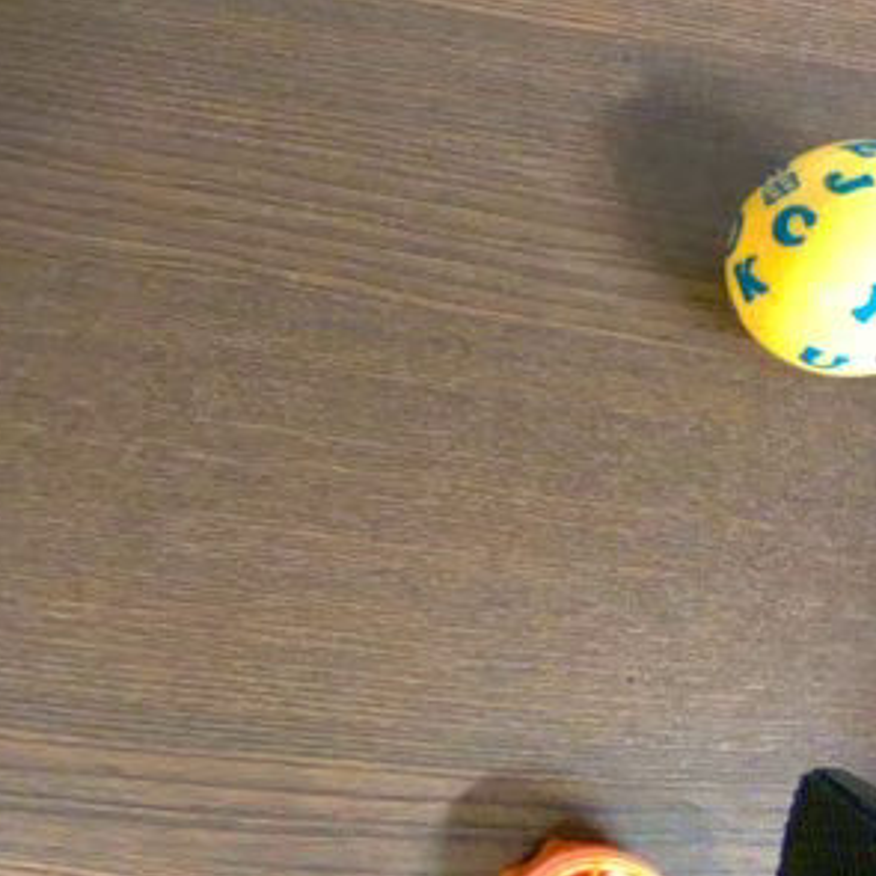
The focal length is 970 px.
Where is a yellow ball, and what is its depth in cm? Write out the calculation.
Pixel: (856, 265)
Edges: (858, 141), (858, 375)
Size in pixels = 375 - 141 = 234 px
Physical size ≈ 6.2 cm
Depth = focal length * physical size / size in pixels = 970 * 6.2 / 234 = 25.7 cm
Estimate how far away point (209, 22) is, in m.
0.312
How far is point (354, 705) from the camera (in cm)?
28.2
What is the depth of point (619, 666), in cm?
28.7
